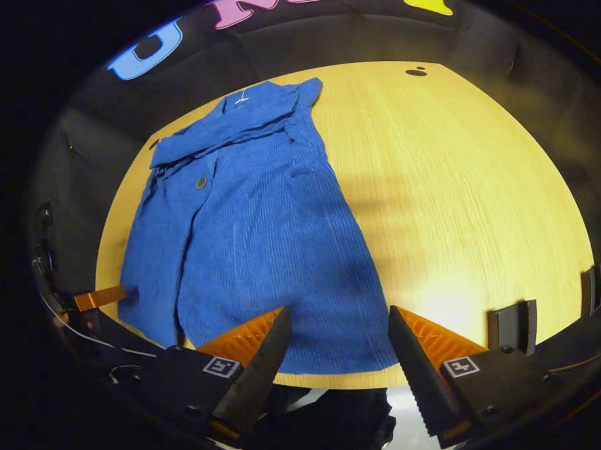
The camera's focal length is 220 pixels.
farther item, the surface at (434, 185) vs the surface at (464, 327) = surface at (434, 185)
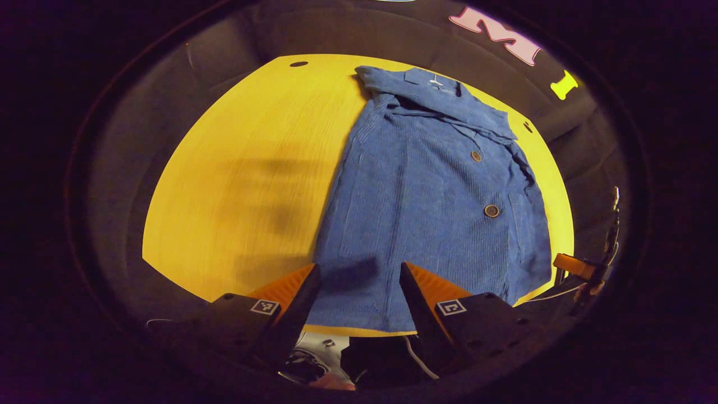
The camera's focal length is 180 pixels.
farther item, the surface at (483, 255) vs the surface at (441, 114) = surface at (441, 114)
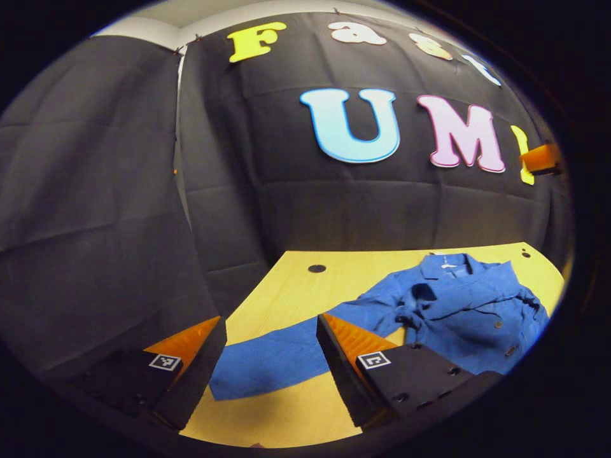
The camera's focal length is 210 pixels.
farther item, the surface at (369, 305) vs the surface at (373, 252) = surface at (373, 252)
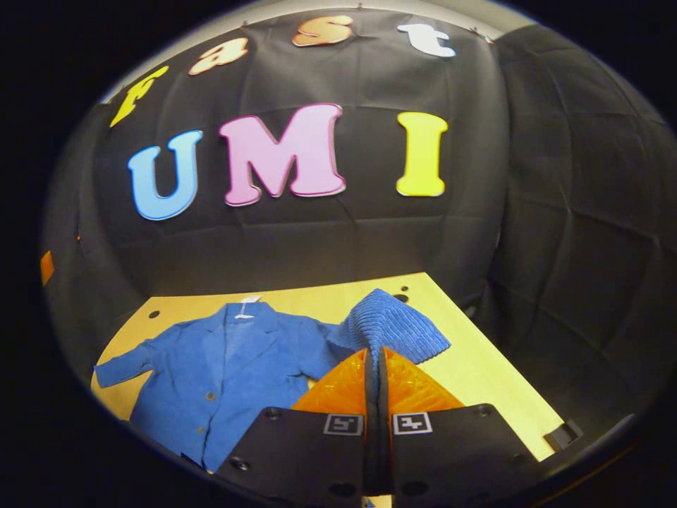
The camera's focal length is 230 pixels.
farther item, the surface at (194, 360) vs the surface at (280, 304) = surface at (280, 304)
